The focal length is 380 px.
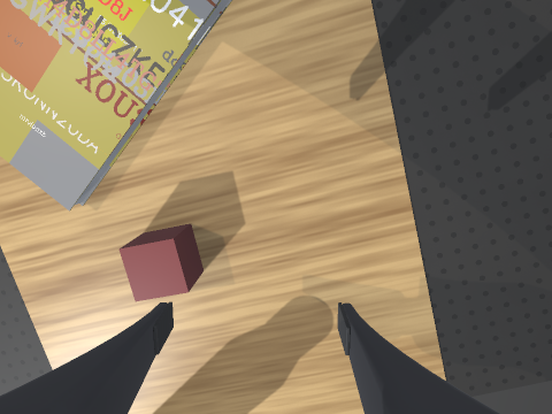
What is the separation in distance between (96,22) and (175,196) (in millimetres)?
105

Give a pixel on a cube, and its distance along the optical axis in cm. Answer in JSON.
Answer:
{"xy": [162, 262], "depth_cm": 21.8}

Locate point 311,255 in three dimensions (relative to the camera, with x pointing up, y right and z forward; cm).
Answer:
(-3.1, 2.3, 24.4)

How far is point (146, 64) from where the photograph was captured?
8.36 inches

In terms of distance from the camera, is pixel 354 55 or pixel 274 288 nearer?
pixel 354 55

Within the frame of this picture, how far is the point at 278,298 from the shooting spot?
0.827ft

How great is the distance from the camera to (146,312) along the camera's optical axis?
0.263 metres

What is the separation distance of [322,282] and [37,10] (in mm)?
227

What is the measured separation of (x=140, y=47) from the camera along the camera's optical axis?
0.691 feet

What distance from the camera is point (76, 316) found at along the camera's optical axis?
268 mm

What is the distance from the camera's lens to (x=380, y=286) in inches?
9.62

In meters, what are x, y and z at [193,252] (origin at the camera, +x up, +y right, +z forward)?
(-0.029, -0.051, 0.241)

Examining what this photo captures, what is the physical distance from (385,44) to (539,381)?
0.237 m

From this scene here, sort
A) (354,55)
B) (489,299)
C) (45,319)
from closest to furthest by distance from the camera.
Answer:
1. (354,55)
2. (489,299)
3. (45,319)

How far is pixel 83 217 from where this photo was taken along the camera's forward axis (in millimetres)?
252

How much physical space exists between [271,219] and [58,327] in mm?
172

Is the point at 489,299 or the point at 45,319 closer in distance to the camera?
the point at 489,299

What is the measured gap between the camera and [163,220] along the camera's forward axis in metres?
0.247

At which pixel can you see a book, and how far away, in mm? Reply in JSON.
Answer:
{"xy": [56, 77], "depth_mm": 218}
